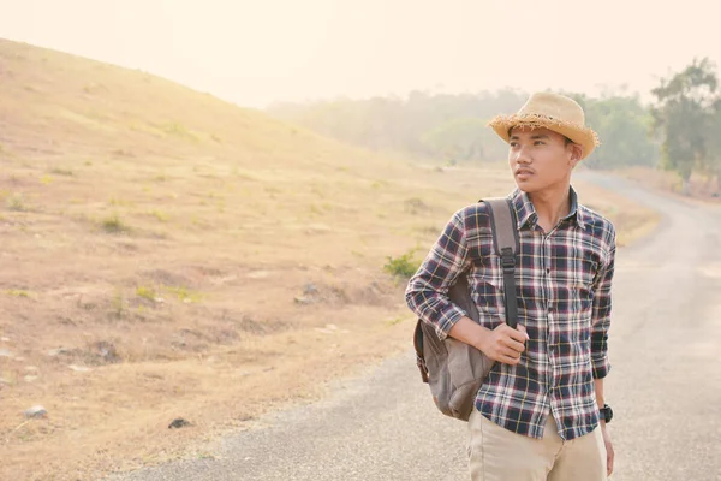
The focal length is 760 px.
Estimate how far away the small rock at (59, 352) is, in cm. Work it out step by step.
Opposite edges: (47, 352), (73, 351)
Actual size ≈ 30.7 cm
Apparent size = √((73 − 47)² + (352 − 351)²) = 26 px
Distance = focal length × actual size ÷ apparent size = 760 × 30.7 ÷ 26 = 897.4 cm
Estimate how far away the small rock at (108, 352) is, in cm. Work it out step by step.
Opposite edges: (98, 354), (120, 354)
Actual size ≈ 27.4 cm
Apparent size = 120 − 98 = 22 px
Distance = focal length × actual size ÷ apparent size = 760 × 27.4 ÷ 22 = 946.5 cm
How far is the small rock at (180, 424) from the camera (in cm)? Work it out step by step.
Opposite edges: (167, 427), (189, 421)
Actual size ≈ 18.5 cm
Apparent size = √((189 − 167)² + (427 − 421)²) = 23 px
Distance = focal length × actual size ÷ apparent size = 760 × 18.5 ÷ 23 = 611.3 cm
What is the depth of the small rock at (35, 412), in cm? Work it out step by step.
Opposite edges: (24, 412), (47, 412)
Actual size ≈ 20.6 cm
Apparent size = 47 − 24 = 23 px
Distance = focal length × actual size ÷ apparent size = 760 × 20.6 ÷ 23 = 680.7 cm
